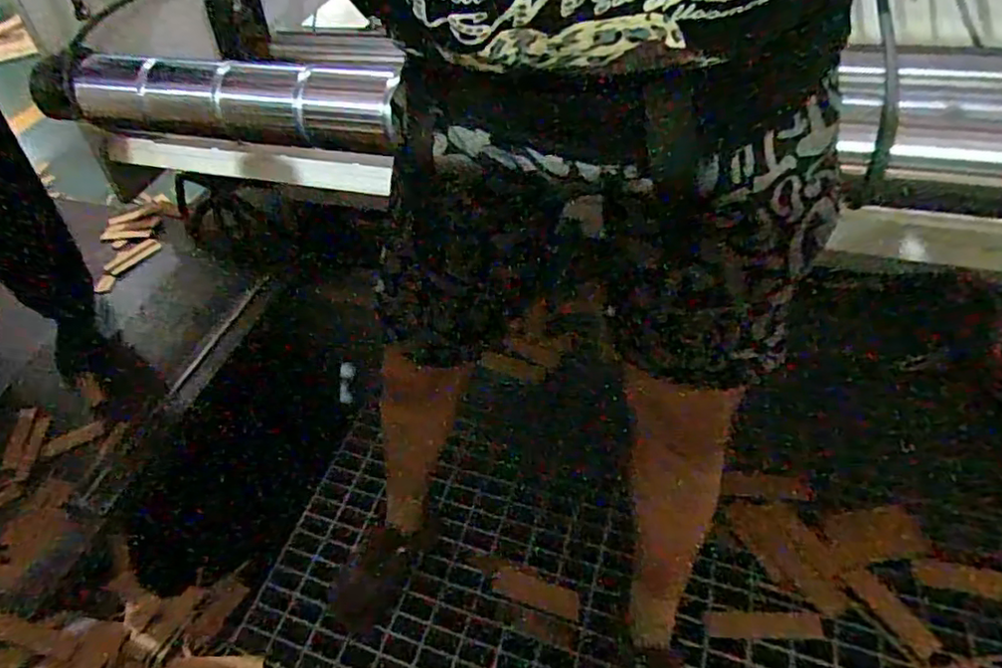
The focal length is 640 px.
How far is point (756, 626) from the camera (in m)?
0.94
